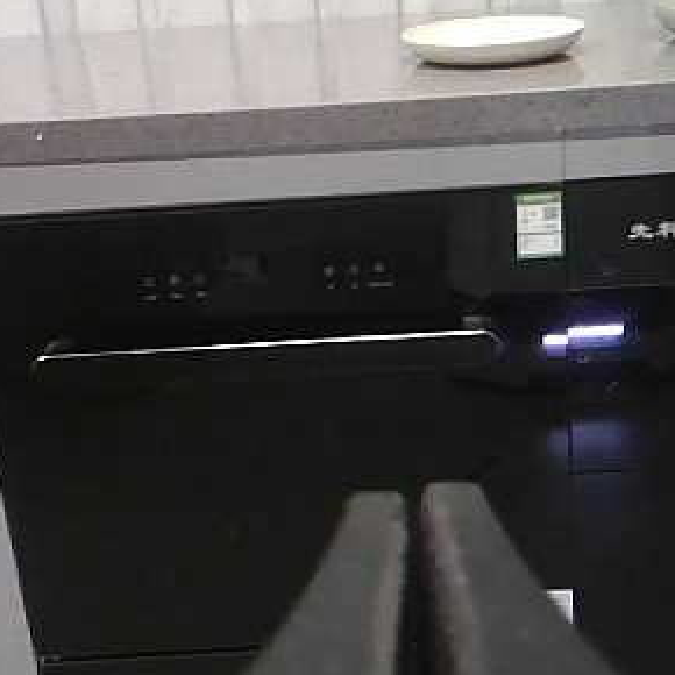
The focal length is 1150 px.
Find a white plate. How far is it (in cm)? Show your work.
Pixel: (443, 45)
Edges: (411, 45), (578, 35)
Size in pixels = sqrt((578 - 411)^2 + (45 - 35)^2) = 167 px
Real size: about 17.0 cm
Depth = focal length * real size / size in pixels = 1150 * 17.0 / 167 = 117.1 cm
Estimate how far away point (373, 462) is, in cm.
117.9
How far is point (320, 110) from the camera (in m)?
1.052
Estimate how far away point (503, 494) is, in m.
1.196
